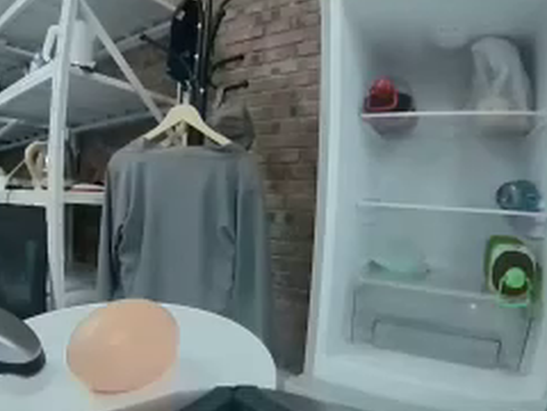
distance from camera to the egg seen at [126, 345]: 6.0 inches
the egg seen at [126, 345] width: 2.0 inches
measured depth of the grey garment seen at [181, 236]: 36.5 inches
